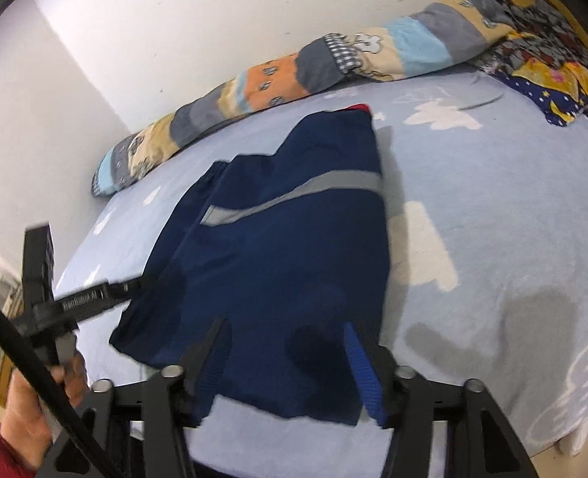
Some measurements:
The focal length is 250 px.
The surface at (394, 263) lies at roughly 20.2 cm from the camera.
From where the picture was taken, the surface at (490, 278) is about 15.3 cm away.
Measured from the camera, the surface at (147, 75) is 95.7 cm away.
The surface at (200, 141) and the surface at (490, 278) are 86.3 cm apart.
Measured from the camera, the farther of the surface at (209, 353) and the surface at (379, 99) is the surface at (379, 99).
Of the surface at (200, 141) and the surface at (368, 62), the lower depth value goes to the surface at (368, 62).
